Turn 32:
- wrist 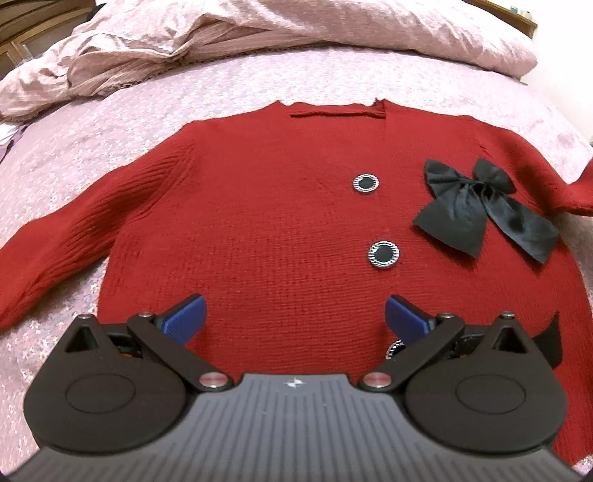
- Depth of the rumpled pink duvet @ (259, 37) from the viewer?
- Around 48.7 cm.
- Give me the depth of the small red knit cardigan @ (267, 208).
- Around 22.2 cm.
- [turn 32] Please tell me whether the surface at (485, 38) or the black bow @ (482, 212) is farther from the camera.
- The surface at (485, 38).
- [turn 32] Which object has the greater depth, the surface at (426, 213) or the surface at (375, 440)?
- The surface at (426, 213).
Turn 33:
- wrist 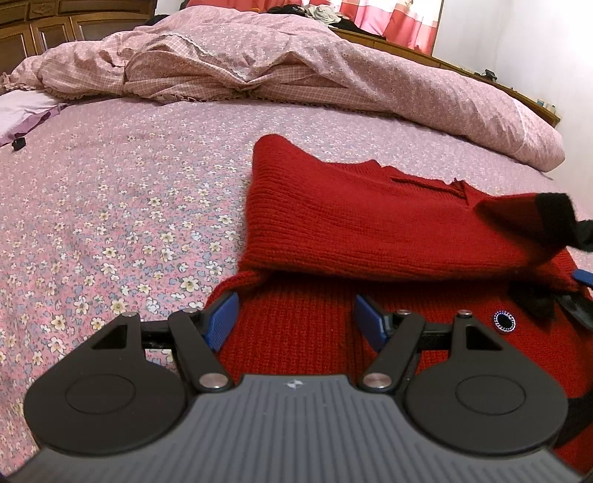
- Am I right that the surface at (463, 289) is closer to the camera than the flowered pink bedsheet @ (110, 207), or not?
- Yes.
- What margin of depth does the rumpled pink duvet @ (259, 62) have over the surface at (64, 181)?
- Around 28.3 cm.
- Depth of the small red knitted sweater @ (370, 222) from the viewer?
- Around 18.5 cm.
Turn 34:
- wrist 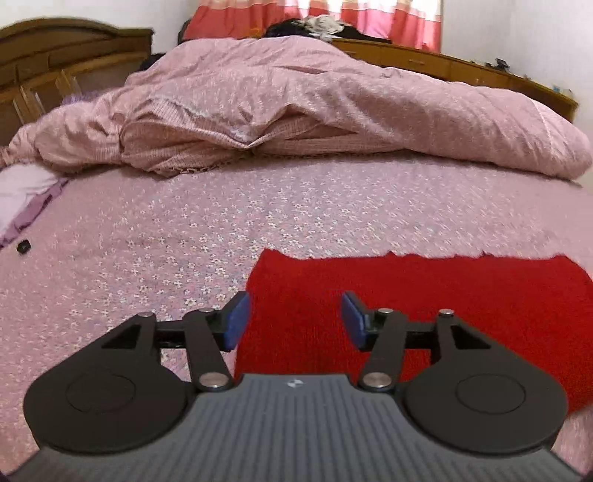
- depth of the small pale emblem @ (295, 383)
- Around 5.9 cm.
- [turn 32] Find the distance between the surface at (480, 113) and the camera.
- Around 36.3 cm.
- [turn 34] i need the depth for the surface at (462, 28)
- Around 173.5 cm.
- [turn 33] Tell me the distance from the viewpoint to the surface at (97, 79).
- Around 47.0 cm.
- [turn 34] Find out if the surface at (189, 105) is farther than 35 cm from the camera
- Yes.
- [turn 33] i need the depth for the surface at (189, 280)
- Around 16.7 cm.
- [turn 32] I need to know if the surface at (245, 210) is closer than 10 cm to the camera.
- No.
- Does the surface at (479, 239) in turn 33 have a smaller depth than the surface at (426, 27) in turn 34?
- Yes.
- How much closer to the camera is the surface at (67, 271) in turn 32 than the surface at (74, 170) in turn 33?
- 8.7 cm.
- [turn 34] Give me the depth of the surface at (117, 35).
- Around 107.0 cm.
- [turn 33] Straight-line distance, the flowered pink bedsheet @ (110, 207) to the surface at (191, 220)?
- Around 8.2 cm.
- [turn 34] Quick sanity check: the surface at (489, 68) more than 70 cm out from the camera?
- Yes.
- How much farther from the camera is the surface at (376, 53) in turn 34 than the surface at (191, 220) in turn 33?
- 158.0 cm.
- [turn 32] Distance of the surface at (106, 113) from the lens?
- Around 39.2 cm.
